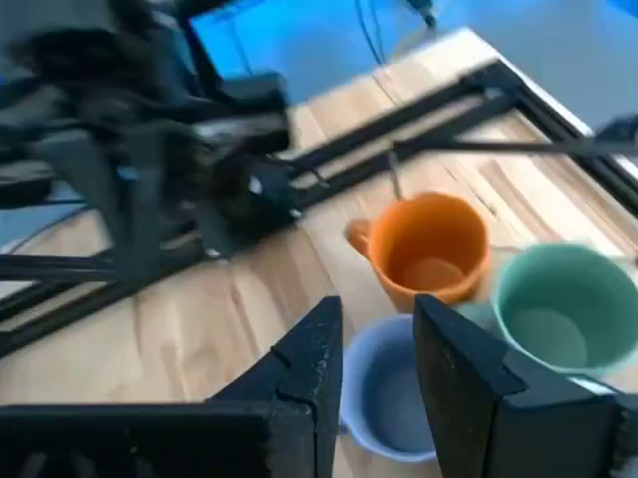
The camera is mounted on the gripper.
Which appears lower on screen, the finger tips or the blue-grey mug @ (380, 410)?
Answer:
the blue-grey mug @ (380, 410)
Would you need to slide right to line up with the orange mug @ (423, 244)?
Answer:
yes
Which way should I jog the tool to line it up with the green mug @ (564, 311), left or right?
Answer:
right
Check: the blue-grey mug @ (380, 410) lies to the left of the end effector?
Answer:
no
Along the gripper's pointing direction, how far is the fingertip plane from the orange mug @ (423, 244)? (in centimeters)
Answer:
25.3 cm
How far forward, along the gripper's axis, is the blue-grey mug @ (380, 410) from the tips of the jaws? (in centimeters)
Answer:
17.2 cm
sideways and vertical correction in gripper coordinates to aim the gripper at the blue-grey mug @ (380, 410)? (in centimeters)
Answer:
2.3 cm to the right, 18.9 cm down
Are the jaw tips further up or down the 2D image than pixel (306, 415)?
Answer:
up
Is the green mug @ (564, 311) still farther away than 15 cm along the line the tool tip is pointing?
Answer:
yes
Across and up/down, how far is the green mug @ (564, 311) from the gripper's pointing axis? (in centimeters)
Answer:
17.1 cm to the right, 12.0 cm down
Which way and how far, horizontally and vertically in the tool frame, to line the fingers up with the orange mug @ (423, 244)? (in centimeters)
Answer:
6.3 cm to the right, 8.1 cm down
